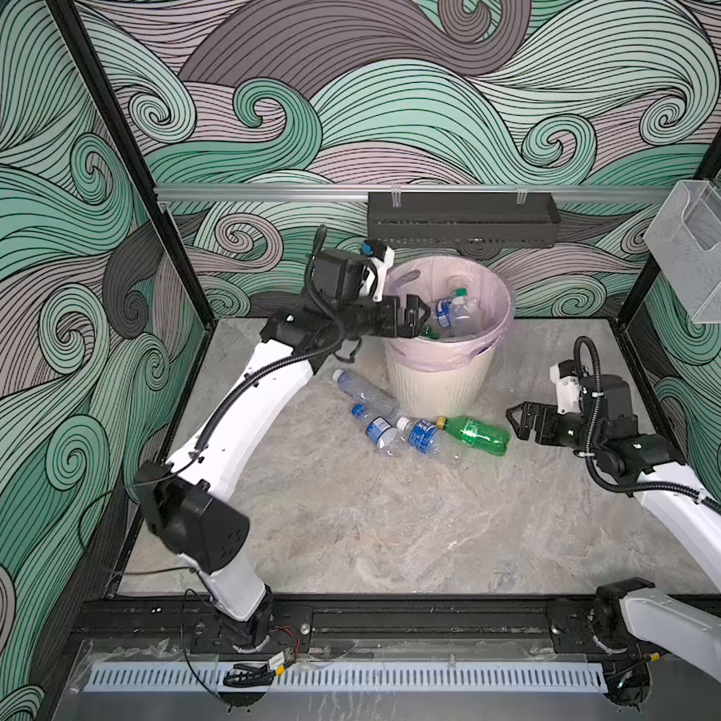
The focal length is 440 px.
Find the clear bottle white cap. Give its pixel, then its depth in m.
(362, 391), 1.025 m
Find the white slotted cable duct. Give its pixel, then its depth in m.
(360, 675), 0.711 m
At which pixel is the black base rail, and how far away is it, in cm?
(346, 627), 76.1 cm
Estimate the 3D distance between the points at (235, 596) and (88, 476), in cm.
42.1
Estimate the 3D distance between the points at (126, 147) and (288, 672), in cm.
101.6
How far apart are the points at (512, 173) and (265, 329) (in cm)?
69.0
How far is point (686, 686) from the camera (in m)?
0.703
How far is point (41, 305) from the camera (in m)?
0.694
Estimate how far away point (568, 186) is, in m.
0.967
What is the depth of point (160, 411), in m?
1.038
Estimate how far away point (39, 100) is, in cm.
69.2
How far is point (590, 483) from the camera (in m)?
0.928
